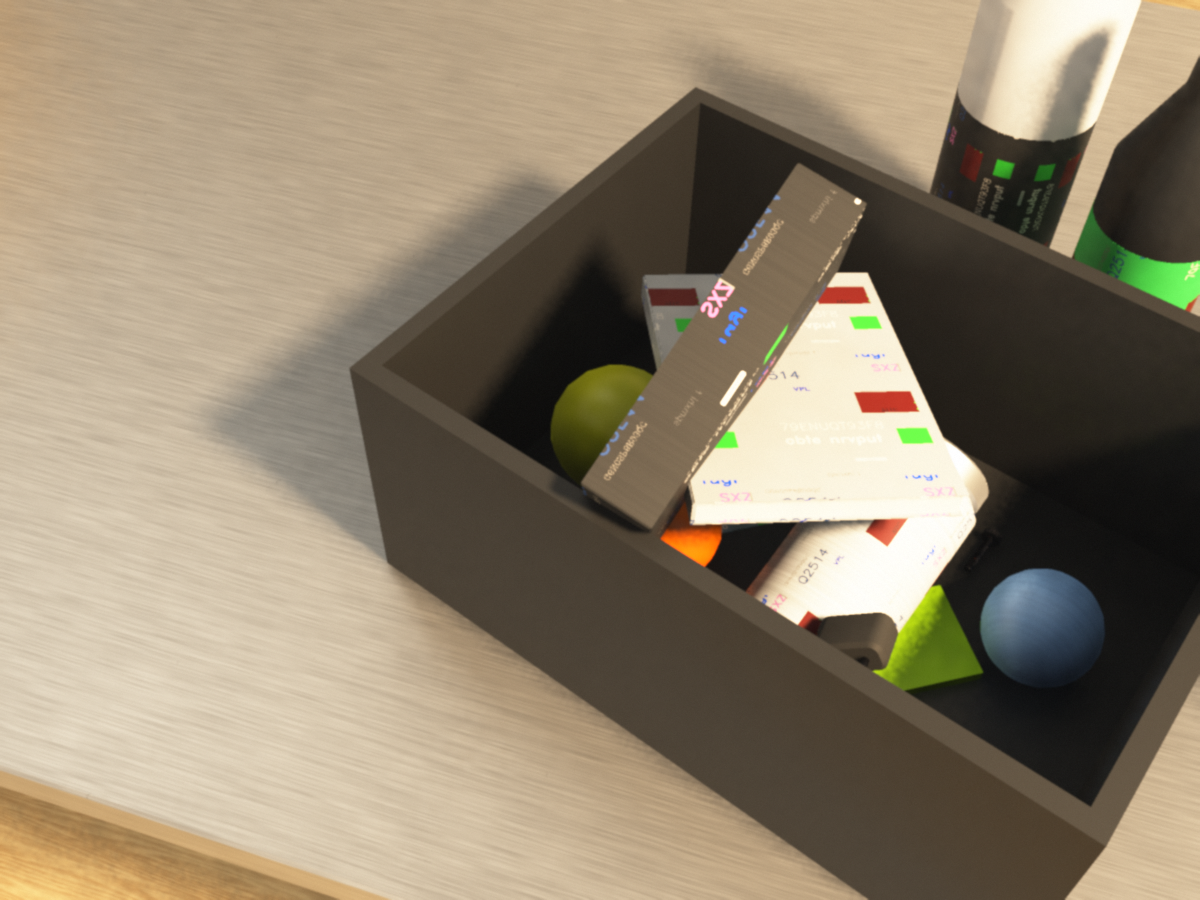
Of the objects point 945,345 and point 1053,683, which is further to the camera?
point 945,345

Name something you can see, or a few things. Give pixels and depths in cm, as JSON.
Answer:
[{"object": "plug", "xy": [861, 637], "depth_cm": 62.9}, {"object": "book", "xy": [818, 419], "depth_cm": 65.7}]

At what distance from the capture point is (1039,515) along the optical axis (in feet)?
2.643

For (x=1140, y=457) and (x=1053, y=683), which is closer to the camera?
(x=1053, y=683)

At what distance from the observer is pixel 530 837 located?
67.3cm

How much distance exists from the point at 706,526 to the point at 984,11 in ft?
1.144

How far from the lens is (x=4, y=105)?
1.058 metres

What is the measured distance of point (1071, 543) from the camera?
2.600ft

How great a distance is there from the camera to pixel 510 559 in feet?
2.197

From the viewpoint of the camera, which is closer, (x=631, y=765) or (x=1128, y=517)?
(x=631, y=765)

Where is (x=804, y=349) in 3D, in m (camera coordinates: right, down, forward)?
(0.110, -0.054, 0.703)

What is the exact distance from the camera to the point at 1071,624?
0.686 m

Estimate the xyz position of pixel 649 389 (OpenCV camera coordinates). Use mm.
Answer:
(22, -27, 588)

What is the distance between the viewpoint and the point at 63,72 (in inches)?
42.82

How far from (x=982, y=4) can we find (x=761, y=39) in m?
0.377

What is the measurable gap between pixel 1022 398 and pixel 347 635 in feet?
1.376

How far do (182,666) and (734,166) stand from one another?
44.0 centimetres

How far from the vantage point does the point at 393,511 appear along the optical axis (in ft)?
2.382
